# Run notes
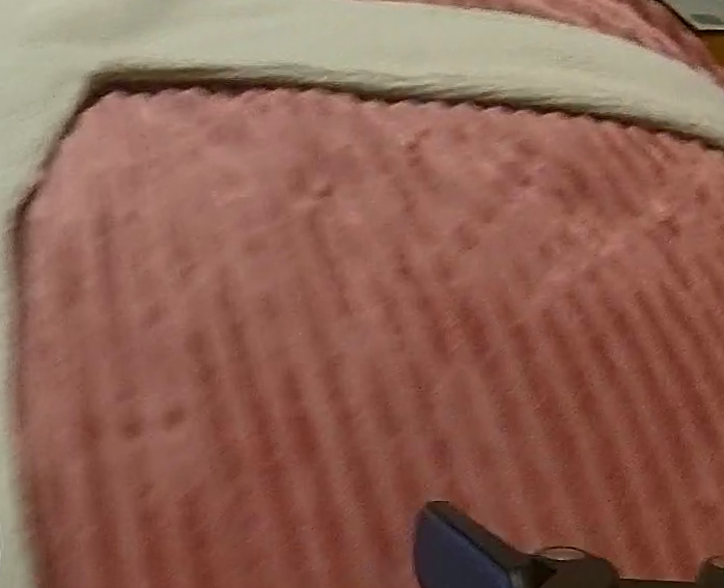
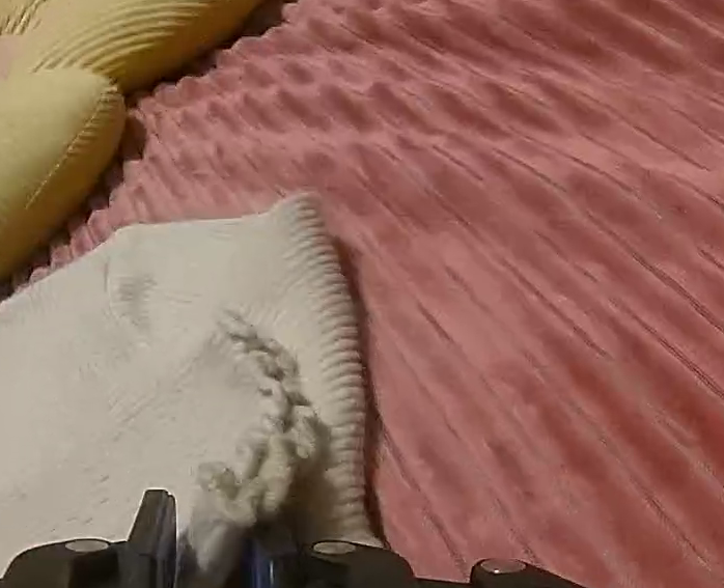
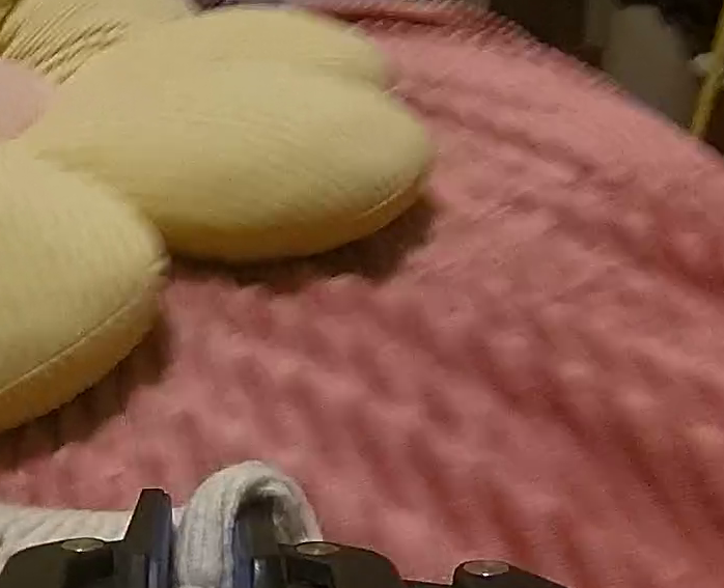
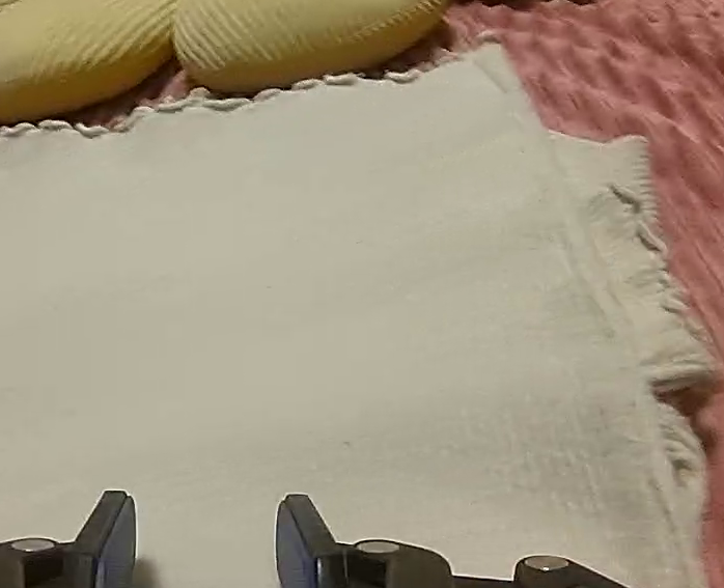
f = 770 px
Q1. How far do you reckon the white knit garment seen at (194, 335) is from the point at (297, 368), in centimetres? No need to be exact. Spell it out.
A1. three centimetres

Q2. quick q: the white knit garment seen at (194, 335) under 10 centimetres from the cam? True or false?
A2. false

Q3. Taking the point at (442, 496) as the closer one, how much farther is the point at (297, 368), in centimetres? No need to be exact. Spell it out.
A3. four centimetres

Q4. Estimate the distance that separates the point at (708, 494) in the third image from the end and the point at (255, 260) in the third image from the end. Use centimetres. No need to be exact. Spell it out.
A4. fourteen centimetres

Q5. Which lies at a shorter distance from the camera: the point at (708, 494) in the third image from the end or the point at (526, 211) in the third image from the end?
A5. the point at (708, 494) in the third image from the end

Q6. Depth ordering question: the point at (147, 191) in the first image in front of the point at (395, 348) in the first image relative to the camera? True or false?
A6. false

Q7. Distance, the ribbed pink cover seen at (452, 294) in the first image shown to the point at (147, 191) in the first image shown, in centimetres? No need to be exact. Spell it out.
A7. twelve centimetres

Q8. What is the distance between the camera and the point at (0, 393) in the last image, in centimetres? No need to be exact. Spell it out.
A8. twenty centimetres

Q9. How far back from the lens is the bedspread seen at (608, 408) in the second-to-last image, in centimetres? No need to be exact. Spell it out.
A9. twenty-three centimetres

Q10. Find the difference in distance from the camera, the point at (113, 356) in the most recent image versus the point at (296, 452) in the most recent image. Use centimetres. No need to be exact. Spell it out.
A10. three centimetres

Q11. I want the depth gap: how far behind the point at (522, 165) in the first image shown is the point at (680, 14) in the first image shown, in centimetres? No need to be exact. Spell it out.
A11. one hundred thirty-two centimetres

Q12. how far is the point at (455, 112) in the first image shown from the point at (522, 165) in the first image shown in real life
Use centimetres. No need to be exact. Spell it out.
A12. four centimetres

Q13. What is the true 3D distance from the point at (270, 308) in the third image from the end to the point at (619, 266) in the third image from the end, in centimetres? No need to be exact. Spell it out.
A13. nine centimetres

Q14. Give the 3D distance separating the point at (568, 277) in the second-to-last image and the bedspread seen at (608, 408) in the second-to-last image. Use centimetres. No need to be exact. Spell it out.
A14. nine centimetres

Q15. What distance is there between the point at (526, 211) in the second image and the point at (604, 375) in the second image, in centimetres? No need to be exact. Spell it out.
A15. six centimetres

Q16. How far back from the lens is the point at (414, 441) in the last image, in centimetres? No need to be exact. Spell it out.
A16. eighteen centimetres

